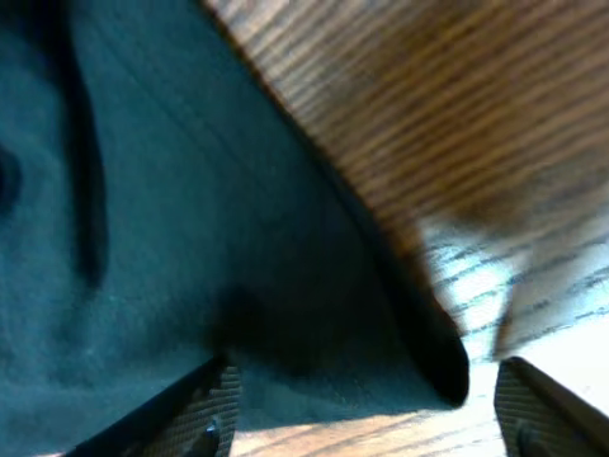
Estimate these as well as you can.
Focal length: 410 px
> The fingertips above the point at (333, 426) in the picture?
Yes
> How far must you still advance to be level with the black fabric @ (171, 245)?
0.4 in
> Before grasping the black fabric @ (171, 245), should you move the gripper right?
No
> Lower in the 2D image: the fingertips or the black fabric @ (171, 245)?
The fingertips
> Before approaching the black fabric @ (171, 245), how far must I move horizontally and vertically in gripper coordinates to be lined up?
1.7 in left, 1.1 in up
